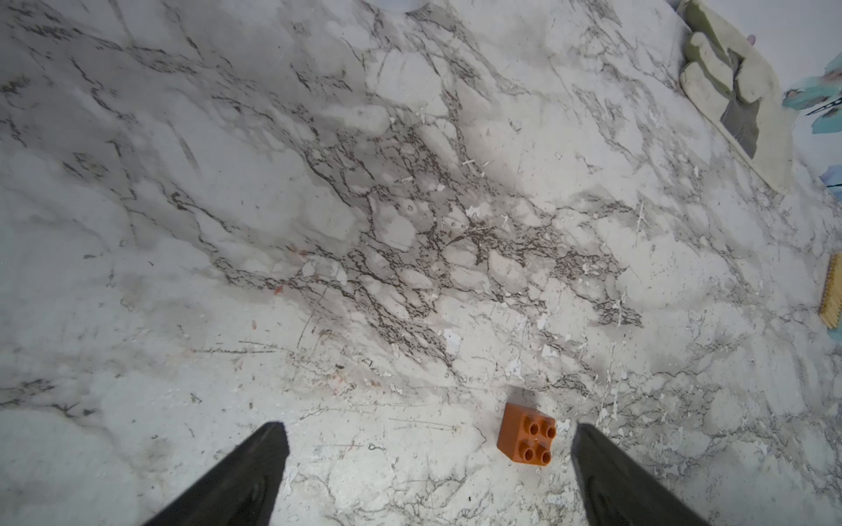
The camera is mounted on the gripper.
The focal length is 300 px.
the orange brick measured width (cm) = 3.6
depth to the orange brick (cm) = 20.1
